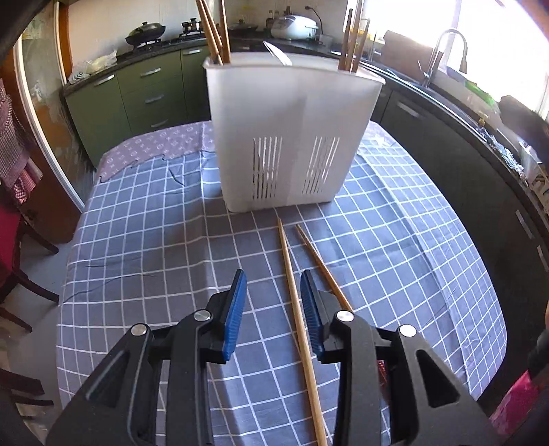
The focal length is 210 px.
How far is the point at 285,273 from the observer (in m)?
0.200

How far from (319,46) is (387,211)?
1279 millimetres

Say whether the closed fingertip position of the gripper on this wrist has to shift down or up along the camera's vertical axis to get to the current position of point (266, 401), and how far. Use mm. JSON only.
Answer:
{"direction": "down", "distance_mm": 110}

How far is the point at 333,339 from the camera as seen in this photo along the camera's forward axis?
70 mm

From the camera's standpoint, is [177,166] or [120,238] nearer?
[120,238]

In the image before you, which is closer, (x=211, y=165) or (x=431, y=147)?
(x=211, y=165)

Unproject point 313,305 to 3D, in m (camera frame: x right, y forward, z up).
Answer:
(0.019, 0.089, -0.036)

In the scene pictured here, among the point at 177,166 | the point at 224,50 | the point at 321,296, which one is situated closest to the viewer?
the point at 321,296

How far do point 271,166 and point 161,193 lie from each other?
157 mm

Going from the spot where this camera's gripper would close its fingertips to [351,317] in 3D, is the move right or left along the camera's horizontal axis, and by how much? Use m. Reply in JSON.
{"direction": "right", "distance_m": 0.032}

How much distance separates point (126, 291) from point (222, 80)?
0.684 ft

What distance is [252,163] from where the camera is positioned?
0.181m

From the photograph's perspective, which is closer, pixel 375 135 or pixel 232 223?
pixel 232 223

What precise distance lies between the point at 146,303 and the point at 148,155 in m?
0.246

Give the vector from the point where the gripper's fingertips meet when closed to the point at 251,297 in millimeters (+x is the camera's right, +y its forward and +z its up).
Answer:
(-19, 53, -31)

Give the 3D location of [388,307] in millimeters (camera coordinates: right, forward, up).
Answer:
(119, 182, -85)

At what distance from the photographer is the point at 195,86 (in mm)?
1310

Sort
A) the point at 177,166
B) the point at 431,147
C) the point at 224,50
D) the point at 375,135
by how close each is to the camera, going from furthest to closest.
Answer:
the point at 431,147, the point at 375,135, the point at 177,166, the point at 224,50

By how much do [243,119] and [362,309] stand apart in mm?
199

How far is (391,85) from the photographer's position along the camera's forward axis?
0.573 metres

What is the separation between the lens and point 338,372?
14.6 cm

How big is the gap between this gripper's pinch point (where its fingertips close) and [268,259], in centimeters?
7.7

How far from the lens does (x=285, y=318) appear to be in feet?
0.571

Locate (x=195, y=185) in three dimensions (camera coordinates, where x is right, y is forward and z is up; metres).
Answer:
(-0.100, 0.258, 0.051)

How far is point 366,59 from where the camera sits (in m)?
0.869

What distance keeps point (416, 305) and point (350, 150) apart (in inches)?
7.20

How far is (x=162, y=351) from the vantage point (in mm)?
63
